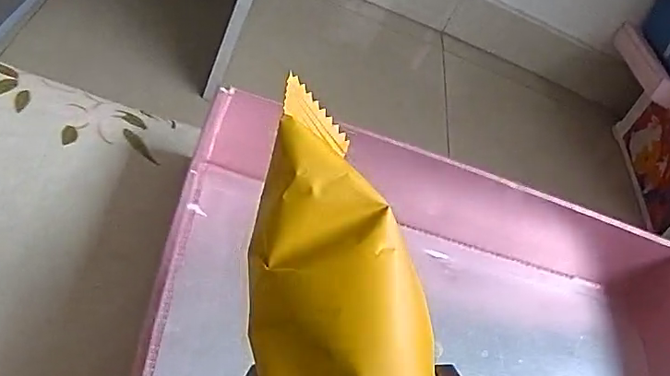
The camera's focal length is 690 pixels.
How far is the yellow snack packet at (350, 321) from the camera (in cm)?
12.7
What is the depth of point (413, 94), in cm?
99.6
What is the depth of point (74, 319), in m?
0.225
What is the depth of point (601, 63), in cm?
117.1
